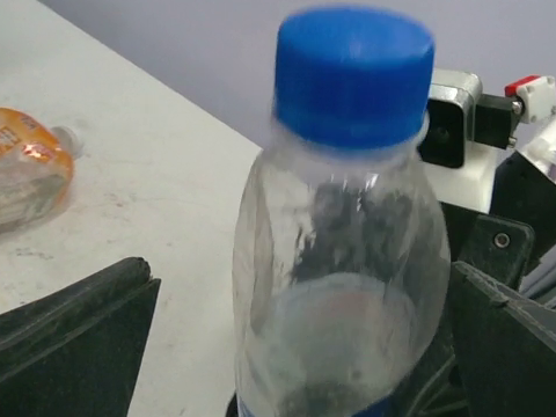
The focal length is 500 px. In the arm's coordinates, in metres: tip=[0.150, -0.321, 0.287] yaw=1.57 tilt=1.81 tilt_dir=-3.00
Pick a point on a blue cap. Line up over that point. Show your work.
Blue cap: pixel (355, 52)
Going straight down, the gripper lands: below the image
Offset right in the image: about -0.024 m
Offset up in the image: about -0.017 m (as if seen from straight overhead; perspective puts the point's pixel above the landing spot)
Image right, in the arm's axes = (cos(yaw), sin(yaw)) = (cos(1.57), sin(1.57)) = (0.001, 1.000)
Image up, in the arm's axes = (-sin(yaw), cos(yaw)) = (-1.000, 0.001)
Move = offset right * image right + offset up * image up = -0.024 * (0.001, 1.000) + (-0.017) * (-1.000, 0.001) = (0.017, -0.024) m
Goal = tip + move = (0.150, -0.321) + (0.017, -0.024) = (0.167, -0.345) m
Length of the move = sqrt(0.017^2 + (-0.024)^2) = 0.029 m
Lined up before the move (within 0.02 m)? 0.029 >= 0.02, so no
